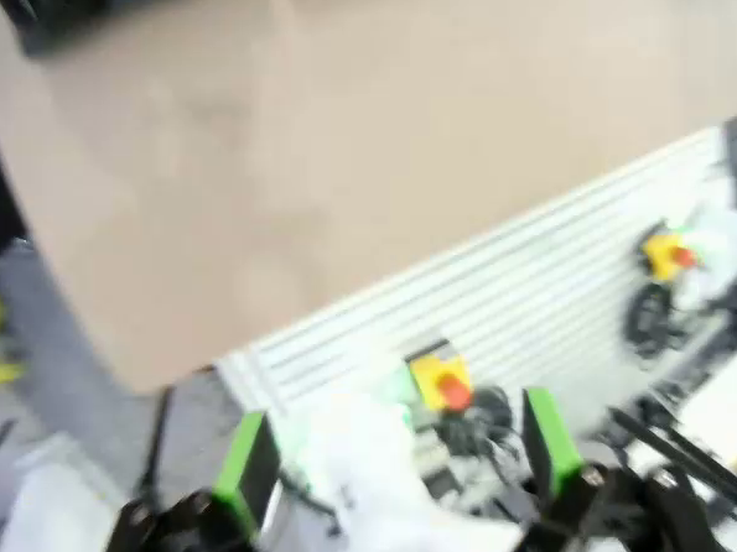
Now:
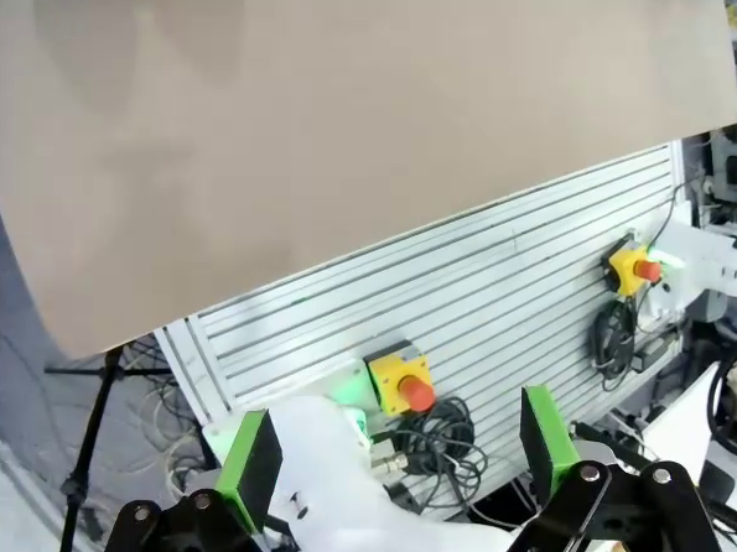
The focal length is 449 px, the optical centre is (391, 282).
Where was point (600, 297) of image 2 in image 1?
[636, 282]
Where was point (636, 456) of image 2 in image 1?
[663, 445]
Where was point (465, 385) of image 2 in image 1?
[504, 373]
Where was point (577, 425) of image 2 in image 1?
[609, 408]
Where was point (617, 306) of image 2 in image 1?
[653, 289]
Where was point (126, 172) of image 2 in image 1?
[167, 235]
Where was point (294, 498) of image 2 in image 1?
[342, 488]
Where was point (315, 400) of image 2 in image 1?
[360, 399]
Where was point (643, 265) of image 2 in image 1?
[675, 251]
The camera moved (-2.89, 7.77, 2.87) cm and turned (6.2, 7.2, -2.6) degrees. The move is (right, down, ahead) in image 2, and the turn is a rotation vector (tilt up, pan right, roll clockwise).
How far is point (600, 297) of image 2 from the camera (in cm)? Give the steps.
Same point in image 1: (636, 282)
Lens distortion: too large to triangulate
Depth by eye ≈ 81.8 cm
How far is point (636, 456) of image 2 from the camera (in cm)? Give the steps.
Same point in image 1: (663, 445)
Lens distortion: too large to triangulate
Depth by eye ≈ 58.4 cm
